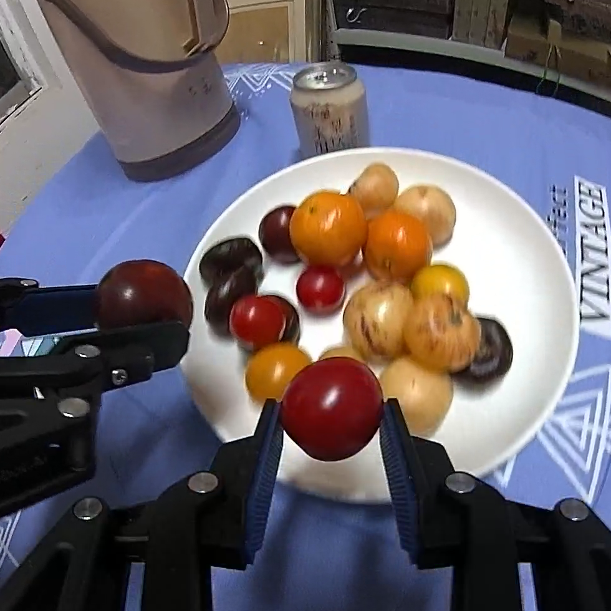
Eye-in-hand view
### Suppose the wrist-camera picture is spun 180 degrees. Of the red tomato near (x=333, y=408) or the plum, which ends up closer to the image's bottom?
the plum

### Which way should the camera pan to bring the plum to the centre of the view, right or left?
left

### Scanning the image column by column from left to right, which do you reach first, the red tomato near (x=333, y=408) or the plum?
the plum

